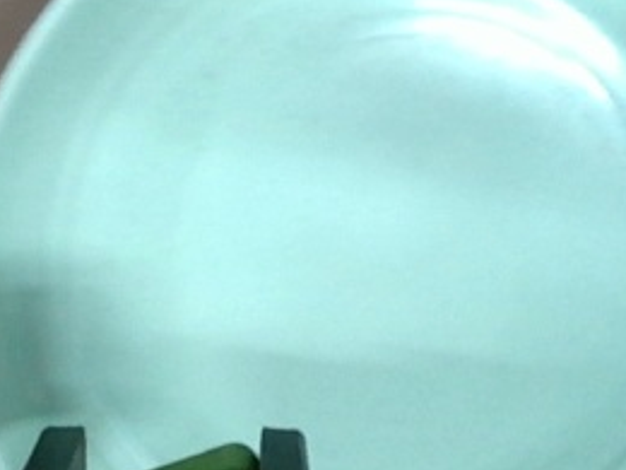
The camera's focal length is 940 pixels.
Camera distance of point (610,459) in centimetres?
The distance between the lens and point (610,459) is 24 centimeters.
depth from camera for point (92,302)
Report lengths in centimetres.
The camera is separated from point (92,302) by 21 centimeters.
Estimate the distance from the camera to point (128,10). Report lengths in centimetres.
Measured from the camera, point (128,10) is 18 centimeters away.
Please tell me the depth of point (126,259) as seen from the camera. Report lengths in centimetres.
As far as I can tell, point (126,259) is 21 centimeters from the camera.
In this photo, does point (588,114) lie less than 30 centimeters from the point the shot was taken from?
Yes.
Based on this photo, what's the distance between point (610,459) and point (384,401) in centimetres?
From point (610,459) to point (384,401) it is 6 centimeters.
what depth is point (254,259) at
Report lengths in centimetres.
From the lens, point (254,259) is about 21 centimeters away.
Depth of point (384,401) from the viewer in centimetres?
In this image, the depth of point (384,401) is roughly 23 centimeters.
